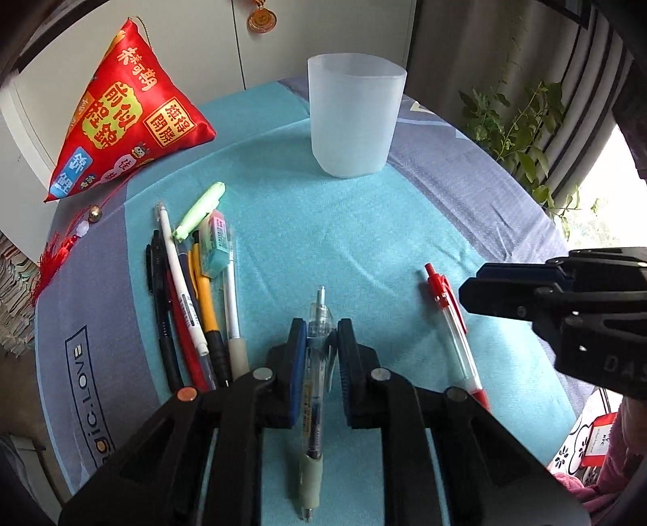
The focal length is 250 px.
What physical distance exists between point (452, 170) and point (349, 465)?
26.5 cm

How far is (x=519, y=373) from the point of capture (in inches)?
4.78

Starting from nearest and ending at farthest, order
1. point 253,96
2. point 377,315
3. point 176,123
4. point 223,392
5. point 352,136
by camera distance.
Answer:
point 223,392 < point 377,315 < point 352,136 < point 176,123 < point 253,96

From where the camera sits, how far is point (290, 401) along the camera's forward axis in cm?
7.0

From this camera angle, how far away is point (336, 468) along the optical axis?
3.98 inches

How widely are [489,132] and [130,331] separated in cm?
65.8

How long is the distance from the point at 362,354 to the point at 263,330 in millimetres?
70

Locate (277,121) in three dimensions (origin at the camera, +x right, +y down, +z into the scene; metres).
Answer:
(-0.056, -0.166, 0.253)

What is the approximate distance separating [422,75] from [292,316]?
902 mm

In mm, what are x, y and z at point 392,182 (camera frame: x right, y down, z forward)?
(60, -72, 205)

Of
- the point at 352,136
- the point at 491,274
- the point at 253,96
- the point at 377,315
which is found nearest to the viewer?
the point at 491,274

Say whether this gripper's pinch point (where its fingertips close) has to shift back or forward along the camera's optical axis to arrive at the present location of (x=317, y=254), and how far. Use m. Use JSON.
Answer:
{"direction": "forward", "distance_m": 0.037}

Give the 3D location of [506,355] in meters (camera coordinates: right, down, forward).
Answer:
(0.125, 0.063, 0.129)

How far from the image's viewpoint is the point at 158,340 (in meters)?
0.13

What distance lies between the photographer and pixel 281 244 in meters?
0.17

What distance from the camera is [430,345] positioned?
0.14 metres

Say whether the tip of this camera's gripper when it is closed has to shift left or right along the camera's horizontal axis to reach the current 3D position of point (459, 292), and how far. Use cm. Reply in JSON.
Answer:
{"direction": "right", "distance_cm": 7.0}

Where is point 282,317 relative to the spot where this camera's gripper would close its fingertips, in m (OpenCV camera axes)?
(-0.025, -0.003, 0.015)

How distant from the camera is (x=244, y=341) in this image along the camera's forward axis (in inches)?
5.24

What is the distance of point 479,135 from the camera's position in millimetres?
383

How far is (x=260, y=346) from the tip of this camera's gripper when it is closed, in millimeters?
40

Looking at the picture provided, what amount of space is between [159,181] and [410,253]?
24.6 cm

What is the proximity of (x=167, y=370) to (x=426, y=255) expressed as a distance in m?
0.19

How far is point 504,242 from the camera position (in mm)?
174

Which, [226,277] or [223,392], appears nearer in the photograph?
[223,392]

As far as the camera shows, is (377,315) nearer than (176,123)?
Yes

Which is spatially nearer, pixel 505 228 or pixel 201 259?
pixel 201 259
